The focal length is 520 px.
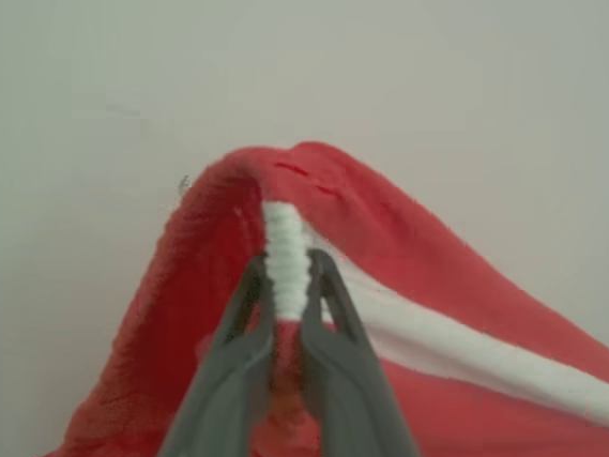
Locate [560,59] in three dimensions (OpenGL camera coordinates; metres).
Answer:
(0.163, 0.107, -0.334)

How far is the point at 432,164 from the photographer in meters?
0.34

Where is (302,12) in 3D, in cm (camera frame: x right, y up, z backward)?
(0.0, 10.6, -25.6)

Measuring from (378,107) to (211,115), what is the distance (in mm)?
112

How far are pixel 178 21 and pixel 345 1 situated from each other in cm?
9.6

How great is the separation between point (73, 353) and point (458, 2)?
0.941ft

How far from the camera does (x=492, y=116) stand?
34.1cm

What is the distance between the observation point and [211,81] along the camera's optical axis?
0.765 ft

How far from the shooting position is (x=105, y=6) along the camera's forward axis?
20.1 cm

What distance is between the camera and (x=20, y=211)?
222mm

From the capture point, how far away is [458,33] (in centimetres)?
30.7

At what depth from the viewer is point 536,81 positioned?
33.8 centimetres

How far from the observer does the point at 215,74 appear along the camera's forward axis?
0.765 feet

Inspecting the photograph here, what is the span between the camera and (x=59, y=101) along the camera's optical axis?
0.686ft

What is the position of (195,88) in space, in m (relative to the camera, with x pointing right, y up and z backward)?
(-0.048, 0.062, -0.230)

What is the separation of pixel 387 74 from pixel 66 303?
215 mm

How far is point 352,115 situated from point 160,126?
116mm
